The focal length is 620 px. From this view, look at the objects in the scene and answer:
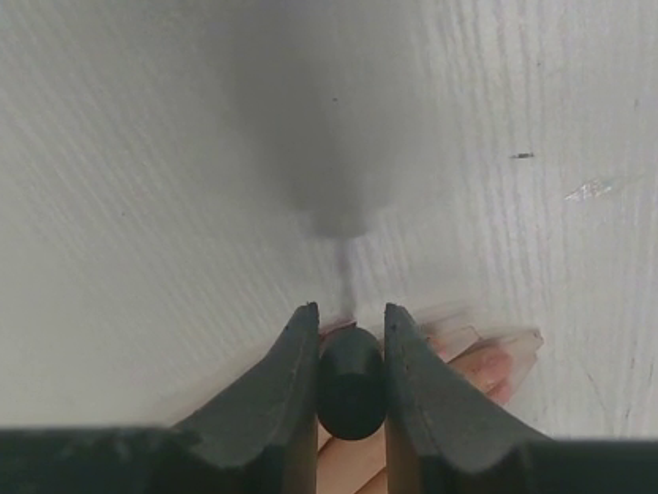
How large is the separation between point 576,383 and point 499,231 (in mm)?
78

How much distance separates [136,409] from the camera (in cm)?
21.3

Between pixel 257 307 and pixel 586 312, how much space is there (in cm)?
9.9

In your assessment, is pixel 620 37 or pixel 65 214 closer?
pixel 620 37

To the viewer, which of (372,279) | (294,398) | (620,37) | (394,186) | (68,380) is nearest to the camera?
(294,398)

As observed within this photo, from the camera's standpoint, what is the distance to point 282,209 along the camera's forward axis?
0.16 metres

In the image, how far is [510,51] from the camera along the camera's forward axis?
0.426 feet

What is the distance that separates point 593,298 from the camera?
180mm

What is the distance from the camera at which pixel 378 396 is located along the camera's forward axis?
12.1 cm

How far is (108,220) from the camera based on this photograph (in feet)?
0.52

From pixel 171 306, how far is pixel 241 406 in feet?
0.33

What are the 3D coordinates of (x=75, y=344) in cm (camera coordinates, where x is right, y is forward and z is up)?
(-7.7, 19.0, -2.9)

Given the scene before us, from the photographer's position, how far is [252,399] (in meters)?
0.09

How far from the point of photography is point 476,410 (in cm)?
8.3

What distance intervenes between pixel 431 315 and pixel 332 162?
0.06m

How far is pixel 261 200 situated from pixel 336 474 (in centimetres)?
9.5

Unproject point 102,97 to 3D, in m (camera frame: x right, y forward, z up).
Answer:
(-0.050, 0.137, 0.033)

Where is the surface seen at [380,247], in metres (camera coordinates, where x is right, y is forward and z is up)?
(0.014, 0.166, 0.000)

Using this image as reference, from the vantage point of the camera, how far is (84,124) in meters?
0.14

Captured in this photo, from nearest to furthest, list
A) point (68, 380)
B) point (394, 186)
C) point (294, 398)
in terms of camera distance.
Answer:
point (294, 398), point (394, 186), point (68, 380)

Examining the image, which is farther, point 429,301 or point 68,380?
point 68,380

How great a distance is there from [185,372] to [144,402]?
0.02 meters
